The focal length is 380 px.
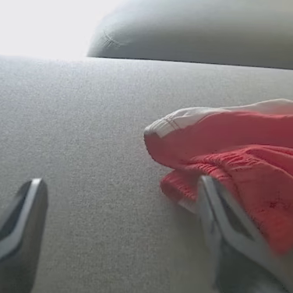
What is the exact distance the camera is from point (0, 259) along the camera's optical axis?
73 millimetres

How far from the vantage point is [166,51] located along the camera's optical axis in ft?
2.27

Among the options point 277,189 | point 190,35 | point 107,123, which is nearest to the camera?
point 277,189

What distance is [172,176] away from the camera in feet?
0.89

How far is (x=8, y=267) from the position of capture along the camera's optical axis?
7.3 centimetres

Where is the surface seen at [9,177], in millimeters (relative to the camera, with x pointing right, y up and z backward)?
(-106, -23, -288)

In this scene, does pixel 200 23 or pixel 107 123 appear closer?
pixel 107 123

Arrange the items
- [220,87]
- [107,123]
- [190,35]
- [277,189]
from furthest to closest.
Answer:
[190,35], [220,87], [107,123], [277,189]

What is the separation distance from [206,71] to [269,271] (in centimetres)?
43.4

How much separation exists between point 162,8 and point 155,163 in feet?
1.76

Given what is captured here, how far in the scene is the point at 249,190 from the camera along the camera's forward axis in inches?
9.28

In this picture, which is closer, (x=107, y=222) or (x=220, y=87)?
(x=107, y=222)

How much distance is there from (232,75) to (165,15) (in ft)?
1.04

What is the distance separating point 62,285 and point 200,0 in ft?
2.48

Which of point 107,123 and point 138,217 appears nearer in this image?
point 138,217

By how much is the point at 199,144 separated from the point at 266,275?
214 mm

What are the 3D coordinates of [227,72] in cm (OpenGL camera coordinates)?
(10.3, 9.6, -48.7)

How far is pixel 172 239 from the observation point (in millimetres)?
256

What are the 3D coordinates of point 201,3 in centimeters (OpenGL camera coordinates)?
(11.8, 31.1, -81.6)

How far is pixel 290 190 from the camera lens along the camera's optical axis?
0.785 ft

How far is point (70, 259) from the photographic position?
0.775 ft

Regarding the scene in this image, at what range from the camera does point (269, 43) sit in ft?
2.34
